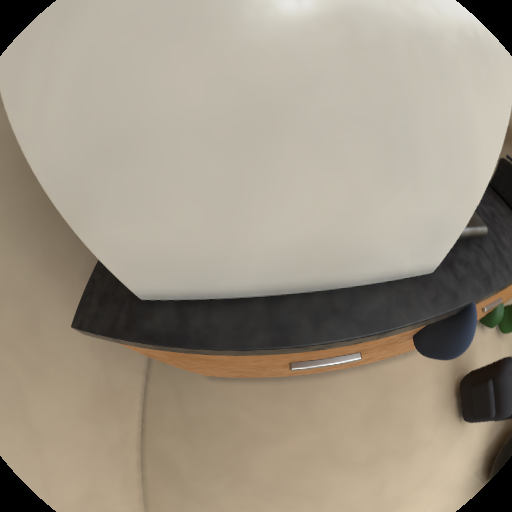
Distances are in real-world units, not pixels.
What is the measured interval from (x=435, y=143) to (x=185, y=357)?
2.106 feet

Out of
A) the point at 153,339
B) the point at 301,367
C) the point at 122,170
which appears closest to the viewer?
the point at 122,170

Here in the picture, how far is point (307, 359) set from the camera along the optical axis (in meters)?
0.47

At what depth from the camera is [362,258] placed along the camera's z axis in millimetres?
243

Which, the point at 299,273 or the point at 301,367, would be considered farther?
the point at 301,367

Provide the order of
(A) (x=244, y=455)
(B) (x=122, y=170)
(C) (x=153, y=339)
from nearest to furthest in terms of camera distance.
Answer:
1. (B) (x=122, y=170)
2. (C) (x=153, y=339)
3. (A) (x=244, y=455)

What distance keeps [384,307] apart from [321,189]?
233mm

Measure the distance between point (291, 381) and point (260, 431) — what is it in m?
0.35

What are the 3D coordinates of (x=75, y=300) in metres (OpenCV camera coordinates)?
(-0.850, 0.210, 0.626)

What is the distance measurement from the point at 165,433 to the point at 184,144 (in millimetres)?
1425

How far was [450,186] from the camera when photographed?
13.9 centimetres

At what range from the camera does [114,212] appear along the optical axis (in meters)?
0.18

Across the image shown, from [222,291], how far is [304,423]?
3.316ft

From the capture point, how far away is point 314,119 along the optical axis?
11.6cm

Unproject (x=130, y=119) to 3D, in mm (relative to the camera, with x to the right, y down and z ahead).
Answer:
(-100, -108, 106)

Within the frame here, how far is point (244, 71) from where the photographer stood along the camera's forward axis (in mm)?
89

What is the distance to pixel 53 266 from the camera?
520 mm

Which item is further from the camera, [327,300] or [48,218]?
[48,218]

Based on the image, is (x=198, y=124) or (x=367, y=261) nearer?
(x=198, y=124)

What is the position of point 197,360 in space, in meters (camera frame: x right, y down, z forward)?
(-0.168, 0.301, 0.491)

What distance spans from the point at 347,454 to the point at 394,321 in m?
1.06

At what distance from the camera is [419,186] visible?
0.488 ft

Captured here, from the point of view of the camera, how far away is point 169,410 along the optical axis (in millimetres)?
862
